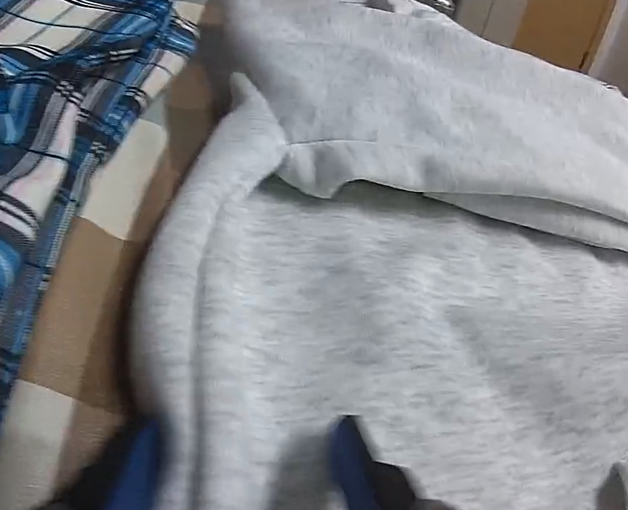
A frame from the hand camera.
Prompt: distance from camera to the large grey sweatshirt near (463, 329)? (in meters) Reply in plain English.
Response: The distance from the camera to the large grey sweatshirt near (463, 329) is 0.168 meters.

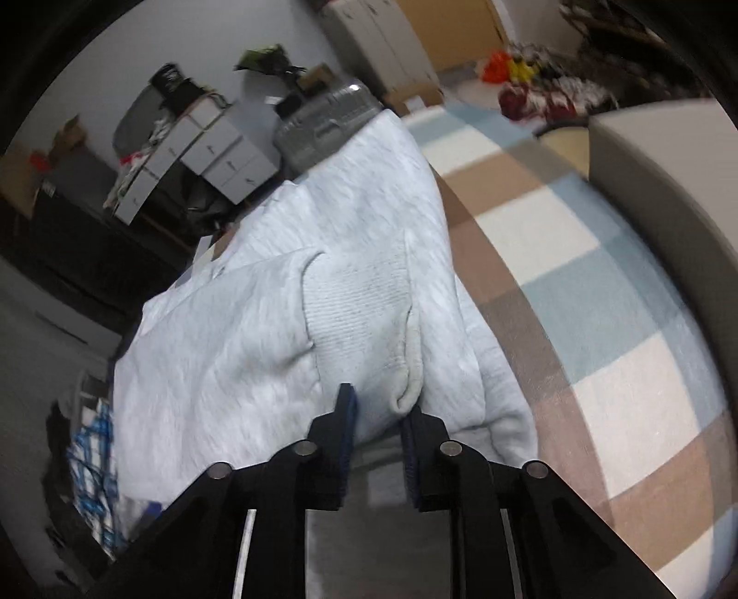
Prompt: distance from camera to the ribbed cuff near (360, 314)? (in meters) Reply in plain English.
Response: The distance from the camera to the ribbed cuff near (360, 314) is 0.128 meters.

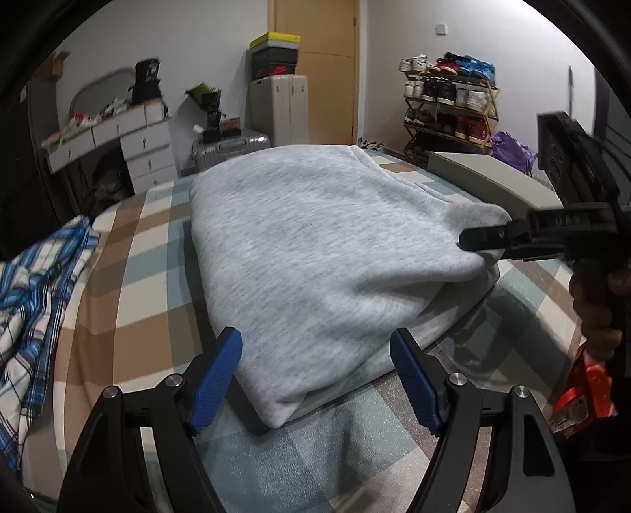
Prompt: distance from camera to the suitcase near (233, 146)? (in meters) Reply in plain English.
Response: The distance from the camera to the suitcase near (233, 146) is 1.215 meters.

